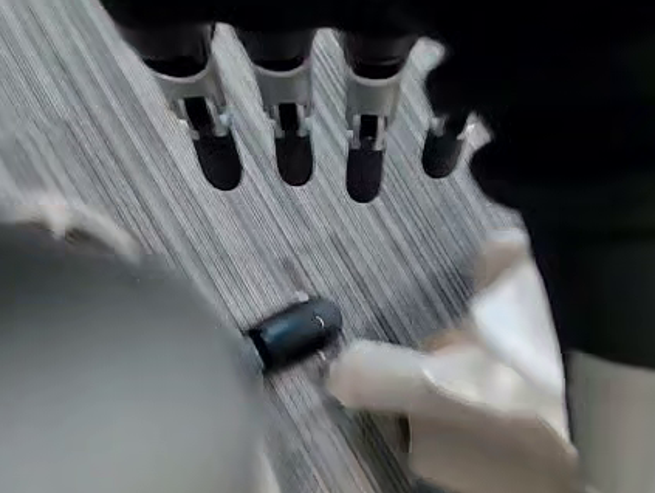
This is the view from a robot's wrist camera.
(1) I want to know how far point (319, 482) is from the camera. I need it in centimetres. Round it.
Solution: about 58 cm
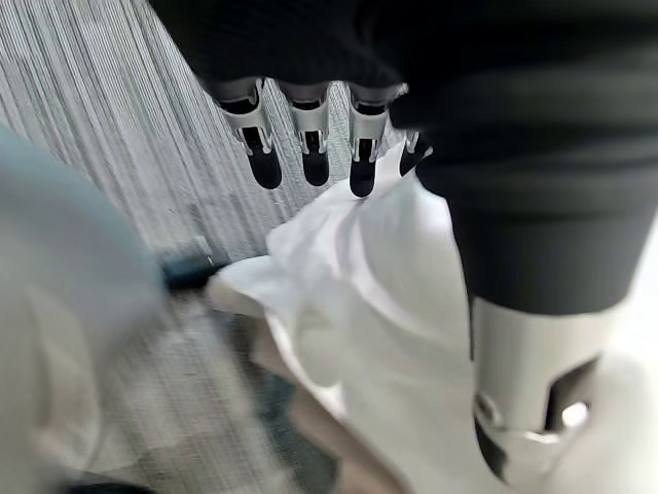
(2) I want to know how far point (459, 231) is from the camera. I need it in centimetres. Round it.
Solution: about 7 cm
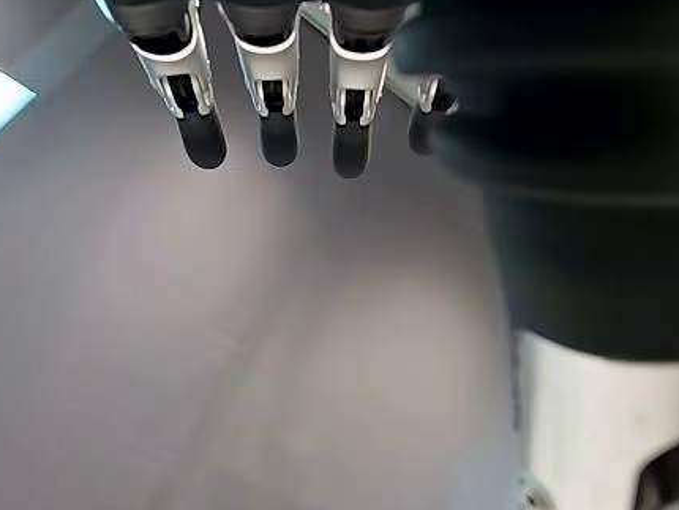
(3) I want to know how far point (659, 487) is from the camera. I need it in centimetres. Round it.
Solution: about 11 cm
